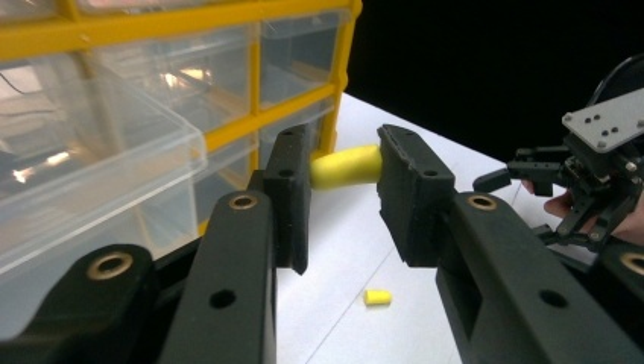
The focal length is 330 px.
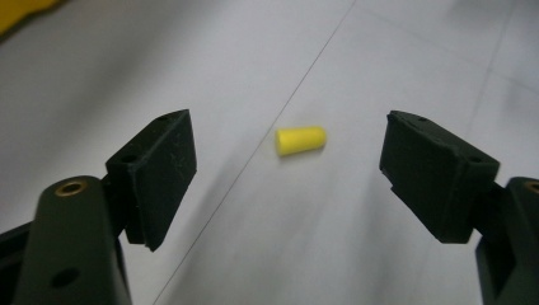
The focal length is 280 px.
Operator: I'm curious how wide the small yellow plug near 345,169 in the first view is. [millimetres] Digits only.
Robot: 11
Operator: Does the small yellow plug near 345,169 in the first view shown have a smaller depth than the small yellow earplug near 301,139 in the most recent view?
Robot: yes
